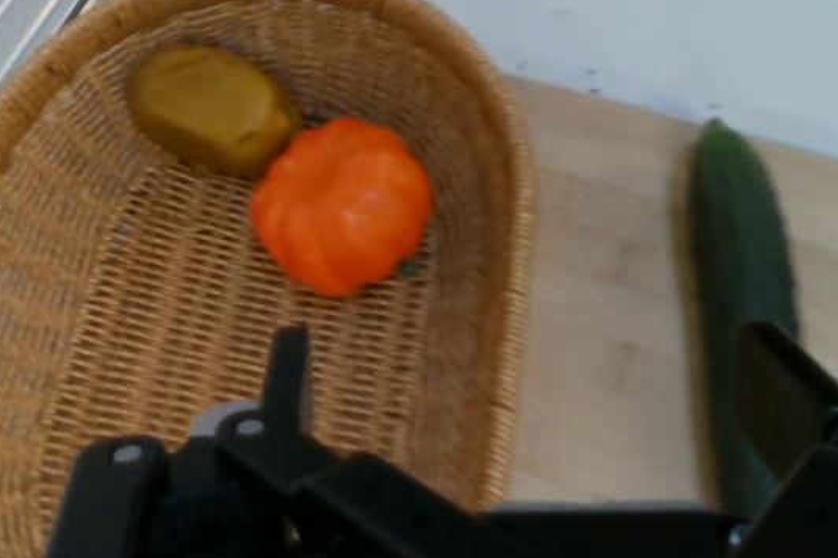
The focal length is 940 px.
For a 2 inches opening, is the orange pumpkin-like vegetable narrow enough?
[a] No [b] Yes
a
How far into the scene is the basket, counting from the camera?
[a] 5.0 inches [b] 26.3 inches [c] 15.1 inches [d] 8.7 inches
c
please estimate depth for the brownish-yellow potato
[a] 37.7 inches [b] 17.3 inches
b
